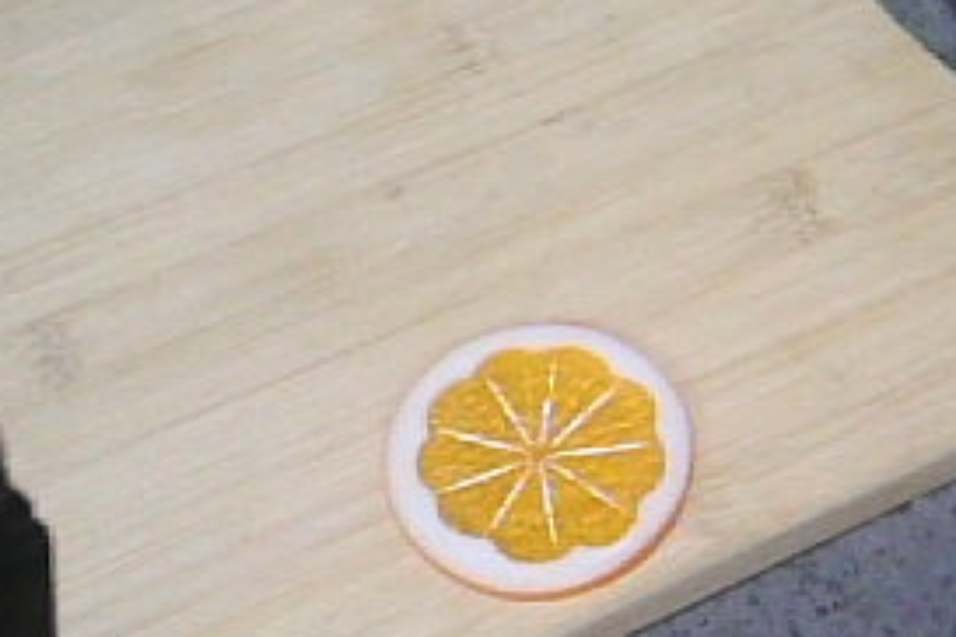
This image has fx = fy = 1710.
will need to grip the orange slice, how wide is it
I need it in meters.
Best guess: 0.058 m.
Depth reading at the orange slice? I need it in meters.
Approximately 0.328 m.
